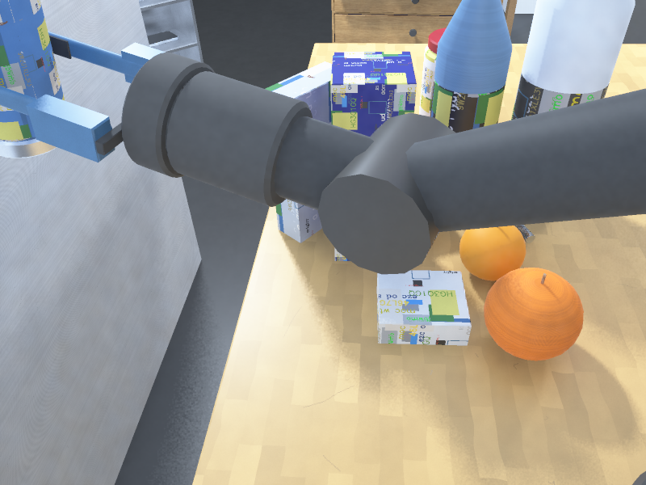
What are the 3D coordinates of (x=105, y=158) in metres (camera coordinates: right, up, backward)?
(-0.388, 0.149, -0.963)

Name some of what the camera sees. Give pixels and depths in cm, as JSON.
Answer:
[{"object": "box", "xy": [422, 308], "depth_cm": 50.0}]

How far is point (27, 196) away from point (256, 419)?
509 mm

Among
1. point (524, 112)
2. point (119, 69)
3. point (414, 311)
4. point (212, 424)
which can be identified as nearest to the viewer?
point (119, 69)

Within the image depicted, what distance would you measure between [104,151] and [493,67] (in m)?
0.39

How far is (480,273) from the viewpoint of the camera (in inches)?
21.33

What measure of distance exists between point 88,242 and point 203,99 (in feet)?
2.24

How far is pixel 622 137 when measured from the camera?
21.6 cm

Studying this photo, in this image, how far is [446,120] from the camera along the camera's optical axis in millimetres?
591

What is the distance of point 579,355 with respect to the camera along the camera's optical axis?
490 mm

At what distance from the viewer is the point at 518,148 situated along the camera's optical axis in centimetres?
24.8

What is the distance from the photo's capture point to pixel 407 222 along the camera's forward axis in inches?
11.49

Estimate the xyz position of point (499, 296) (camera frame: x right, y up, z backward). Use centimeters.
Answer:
(15.2, -4.6, -46.4)

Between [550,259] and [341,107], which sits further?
[550,259]

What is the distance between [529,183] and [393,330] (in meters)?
0.27

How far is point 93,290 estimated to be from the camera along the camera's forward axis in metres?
0.94

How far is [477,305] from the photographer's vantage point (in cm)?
54.0

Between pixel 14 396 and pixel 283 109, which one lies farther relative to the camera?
pixel 14 396
